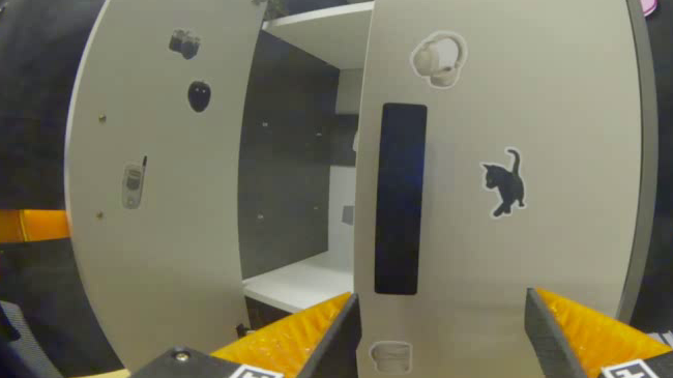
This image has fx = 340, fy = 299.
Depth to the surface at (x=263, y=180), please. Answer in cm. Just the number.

50.2

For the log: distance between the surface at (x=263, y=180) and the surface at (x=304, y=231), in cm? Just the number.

16.1

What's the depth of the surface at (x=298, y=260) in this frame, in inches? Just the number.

24.0

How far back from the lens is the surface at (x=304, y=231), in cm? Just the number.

61.5

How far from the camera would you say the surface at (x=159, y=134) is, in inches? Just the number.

12.9

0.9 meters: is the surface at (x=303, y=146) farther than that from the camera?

no

